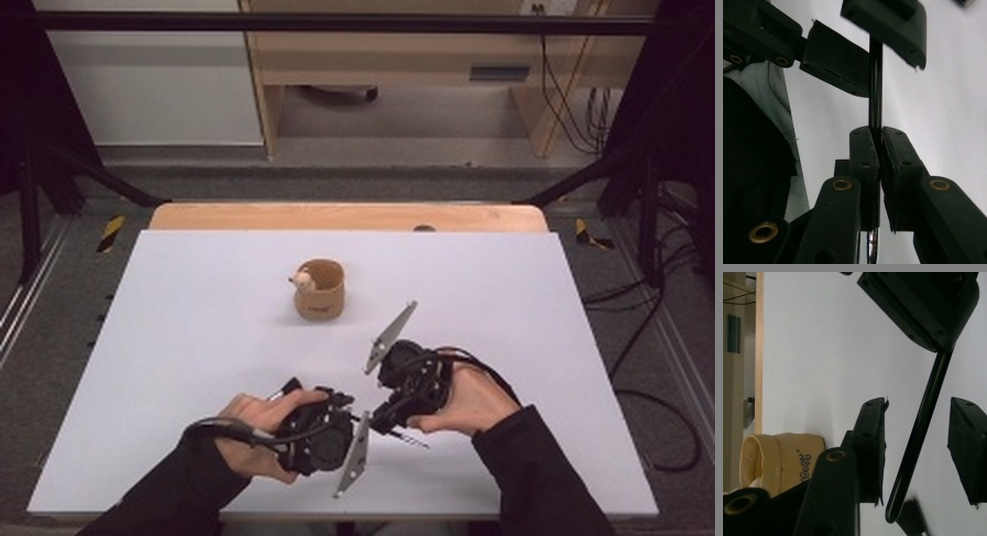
- Where along the depth axis is the thin black brush handle @ (921,426), counting from the camera?
- 9.1 cm.
- Checking: how far is the spot at pixel (954,359) from my camera right now?
- 17.8 cm.
- depth check: the spot at pixel (801,363) vs the spot at pixel (913,455), which is farther
- The spot at pixel (801,363).
- I need to know: is the spot at pixel (938,509) nearer the camera than the spot at pixel (890,424) is? Return a boolean.
- True
